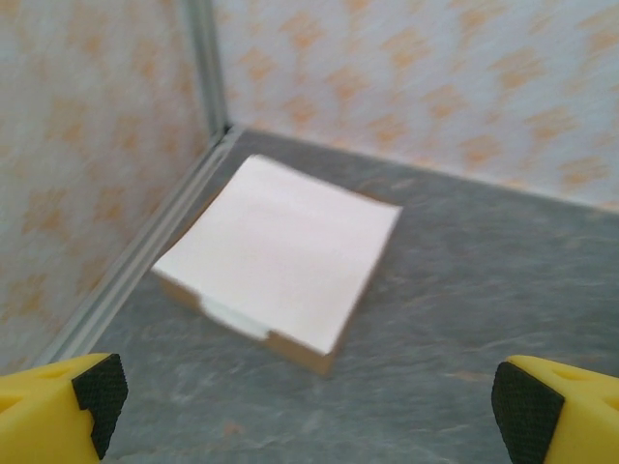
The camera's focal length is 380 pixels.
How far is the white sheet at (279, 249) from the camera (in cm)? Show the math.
True size: about 20.1 cm
Edges: (205, 212), (362, 291)
Apparent size = sqrt((362 - 205)^2 + (291 - 212)^2) = 176 px
Distance from the camera = focal length * true size / apparent size = 380 * 20.1 / 176 = 43.4 cm
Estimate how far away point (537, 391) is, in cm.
7.8
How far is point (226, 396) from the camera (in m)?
0.37
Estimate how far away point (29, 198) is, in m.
0.37
